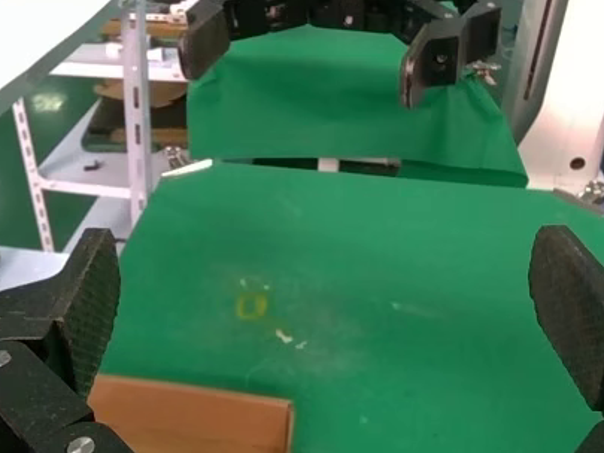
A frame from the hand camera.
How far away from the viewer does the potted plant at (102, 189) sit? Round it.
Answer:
I can't see the potted plant here.
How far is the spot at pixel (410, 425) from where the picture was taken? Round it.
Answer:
Approx. 57 centimeters.
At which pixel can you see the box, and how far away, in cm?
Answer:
(197, 441), 54 centimeters
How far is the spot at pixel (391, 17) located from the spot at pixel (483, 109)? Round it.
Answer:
Approx. 107 centimeters.
